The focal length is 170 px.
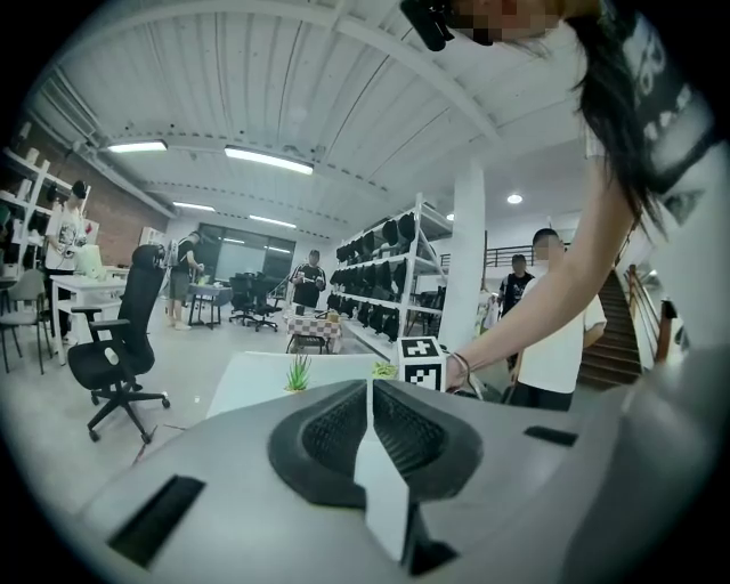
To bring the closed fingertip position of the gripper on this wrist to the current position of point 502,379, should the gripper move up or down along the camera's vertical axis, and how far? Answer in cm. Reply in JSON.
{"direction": "down", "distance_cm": 57.2}

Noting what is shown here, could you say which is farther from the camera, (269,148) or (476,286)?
(269,148)

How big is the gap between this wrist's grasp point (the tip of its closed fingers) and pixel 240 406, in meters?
0.41

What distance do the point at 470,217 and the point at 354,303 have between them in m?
1.61

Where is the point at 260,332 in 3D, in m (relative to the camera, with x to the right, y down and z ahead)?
(-2.046, 0.753, 2.982)

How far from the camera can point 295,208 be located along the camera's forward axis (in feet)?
12.56

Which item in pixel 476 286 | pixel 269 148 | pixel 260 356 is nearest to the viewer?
pixel 260 356

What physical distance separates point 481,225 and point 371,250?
1.22 meters

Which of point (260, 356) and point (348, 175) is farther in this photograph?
point (348, 175)

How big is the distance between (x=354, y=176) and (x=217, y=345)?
3.32 meters

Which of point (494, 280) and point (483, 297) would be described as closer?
point (483, 297)

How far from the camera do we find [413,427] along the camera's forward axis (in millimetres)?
69

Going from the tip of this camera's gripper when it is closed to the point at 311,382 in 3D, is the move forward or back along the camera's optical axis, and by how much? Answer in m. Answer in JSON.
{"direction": "forward", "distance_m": 0.386}

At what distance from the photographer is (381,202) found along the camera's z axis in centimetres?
280.5

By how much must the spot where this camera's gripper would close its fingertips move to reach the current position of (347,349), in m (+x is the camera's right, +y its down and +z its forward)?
(-0.307, 0.823, 2.492)

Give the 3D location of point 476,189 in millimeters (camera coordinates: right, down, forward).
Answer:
(1100, -1043, 1400)

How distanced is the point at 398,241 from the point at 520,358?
136.7cm

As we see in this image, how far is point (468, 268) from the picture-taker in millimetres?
1370

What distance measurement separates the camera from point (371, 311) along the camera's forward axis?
169.4cm

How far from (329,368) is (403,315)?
0.86 metres

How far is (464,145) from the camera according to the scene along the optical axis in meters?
1.43

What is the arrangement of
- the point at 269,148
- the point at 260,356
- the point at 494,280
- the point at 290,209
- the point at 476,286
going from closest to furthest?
the point at 260,356 → the point at 476,286 → the point at 269,148 → the point at 290,209 → the point at 494,280

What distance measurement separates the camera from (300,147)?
1.88 metres

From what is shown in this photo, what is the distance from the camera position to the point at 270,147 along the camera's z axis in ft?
6.08

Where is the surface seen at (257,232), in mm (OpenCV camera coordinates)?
(-3200, -1808, 4394)

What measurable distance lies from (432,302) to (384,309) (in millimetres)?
510

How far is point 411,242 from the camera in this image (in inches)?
53.79
